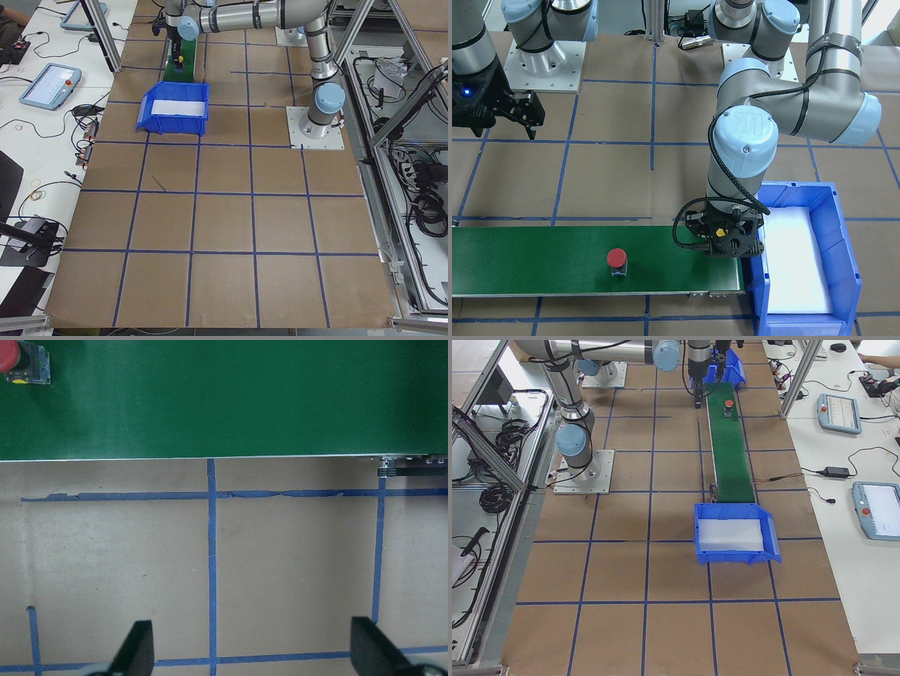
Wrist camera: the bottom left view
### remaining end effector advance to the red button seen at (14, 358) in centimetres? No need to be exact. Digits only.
16

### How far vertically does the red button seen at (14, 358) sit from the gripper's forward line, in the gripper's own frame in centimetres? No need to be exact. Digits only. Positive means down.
-18

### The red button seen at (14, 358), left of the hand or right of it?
left

